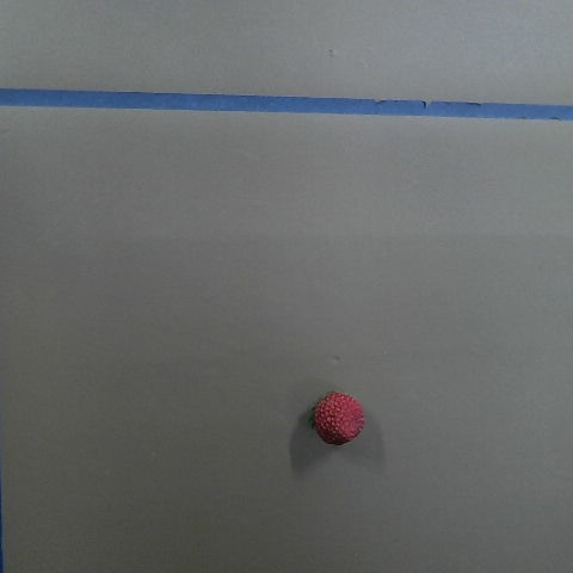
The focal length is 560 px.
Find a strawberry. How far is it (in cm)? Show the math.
Pixel: (338, 412)
Edge pixels: (338, 393), (338, 444)
Size in the image = 444 - 393 = 51 px
Real size ≈ 3.0 cm
Distance = focal length * real size / size in the image = 560 * 3.0 / 51 = 32.9 cm
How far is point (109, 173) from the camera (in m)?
0.328
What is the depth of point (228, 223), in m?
0.338
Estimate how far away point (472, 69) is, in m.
0.356
